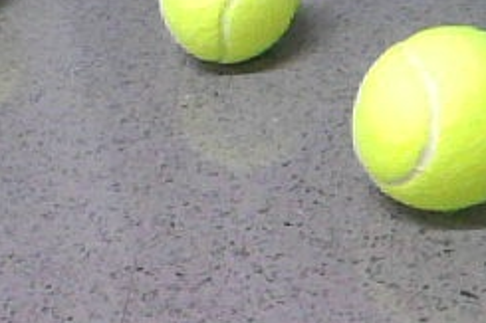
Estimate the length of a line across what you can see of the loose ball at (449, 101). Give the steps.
True span ≈ 6.5 cm
Opposite edges: (449, 26), (449, 211)
Apparent span = 211 - 26 = 185 px
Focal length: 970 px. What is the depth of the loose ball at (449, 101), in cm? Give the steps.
Distance = focal length * true span / apparent span = 970 * 6.5 / 185 = 34.1 cm
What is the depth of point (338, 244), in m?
0.370
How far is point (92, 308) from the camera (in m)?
0.368
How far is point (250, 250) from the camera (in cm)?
37.7
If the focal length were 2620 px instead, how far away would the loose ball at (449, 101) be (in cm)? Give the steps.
Distance = focal length * true span / apparent span = 2620 * 6.5 / 185 = 92.1 cm
